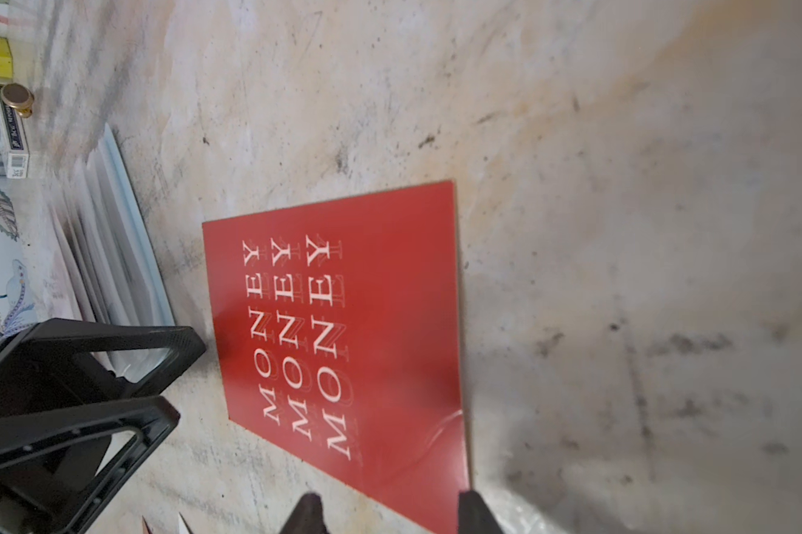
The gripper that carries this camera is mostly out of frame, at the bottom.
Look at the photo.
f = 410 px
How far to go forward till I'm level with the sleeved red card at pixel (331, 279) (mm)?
60 mm

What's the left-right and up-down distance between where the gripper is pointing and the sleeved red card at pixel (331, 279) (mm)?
20 mm left / 31 mm up

